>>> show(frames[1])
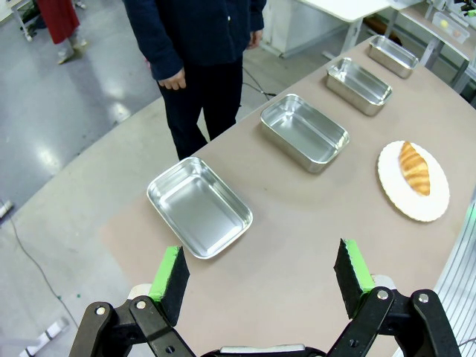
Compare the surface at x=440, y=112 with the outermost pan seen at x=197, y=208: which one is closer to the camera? outermost pan seen at x=197, y=208
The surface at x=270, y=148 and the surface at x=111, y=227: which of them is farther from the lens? surface at x=270, y=148
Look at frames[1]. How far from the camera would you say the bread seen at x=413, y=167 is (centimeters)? 56.9
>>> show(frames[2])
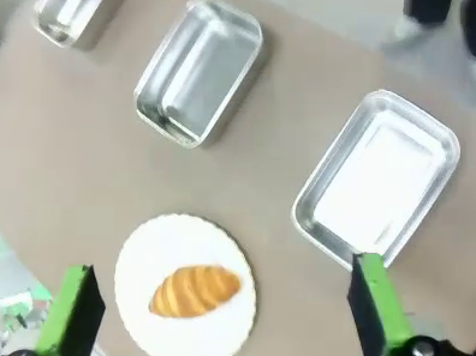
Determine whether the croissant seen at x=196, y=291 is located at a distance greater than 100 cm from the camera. No.
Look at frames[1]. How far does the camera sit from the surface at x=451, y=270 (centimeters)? 57.5
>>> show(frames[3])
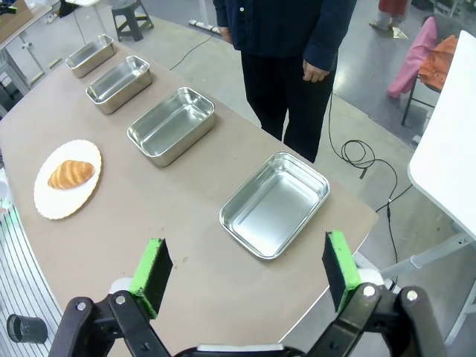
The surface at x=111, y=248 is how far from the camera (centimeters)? 50.0
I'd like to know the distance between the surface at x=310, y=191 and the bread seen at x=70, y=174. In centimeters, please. 53.7
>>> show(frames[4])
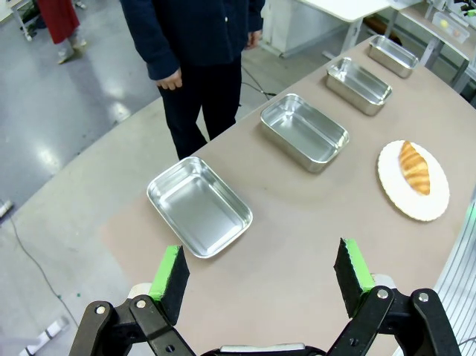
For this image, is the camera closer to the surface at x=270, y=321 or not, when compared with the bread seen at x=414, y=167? Yes.
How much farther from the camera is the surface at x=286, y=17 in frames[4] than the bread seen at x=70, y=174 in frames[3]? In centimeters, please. 122.2
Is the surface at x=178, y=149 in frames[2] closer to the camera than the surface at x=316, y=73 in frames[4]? Yes.
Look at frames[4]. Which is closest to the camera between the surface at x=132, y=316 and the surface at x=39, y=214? surface at x=132, y=316
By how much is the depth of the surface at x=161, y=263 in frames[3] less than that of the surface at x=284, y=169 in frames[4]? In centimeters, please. 46.0
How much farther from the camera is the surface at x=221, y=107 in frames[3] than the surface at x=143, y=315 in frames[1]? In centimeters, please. 55.0
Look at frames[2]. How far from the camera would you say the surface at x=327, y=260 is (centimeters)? 47.0
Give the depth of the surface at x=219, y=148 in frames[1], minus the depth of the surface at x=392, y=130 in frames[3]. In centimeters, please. -101.4
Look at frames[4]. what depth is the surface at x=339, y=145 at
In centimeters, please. 58.8
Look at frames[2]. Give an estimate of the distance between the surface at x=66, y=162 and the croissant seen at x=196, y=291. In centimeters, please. 26.5
